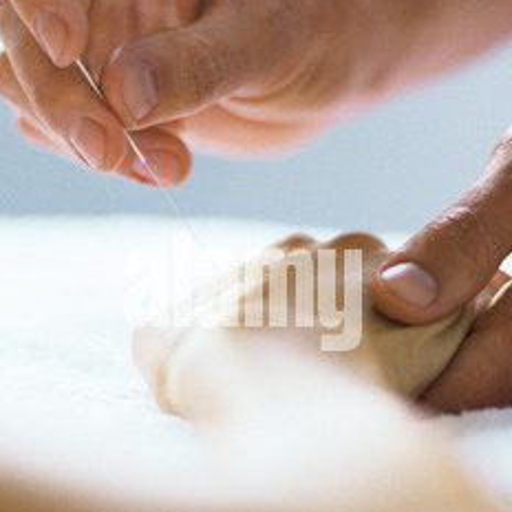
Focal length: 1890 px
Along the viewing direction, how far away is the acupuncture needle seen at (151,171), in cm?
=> about 47cm
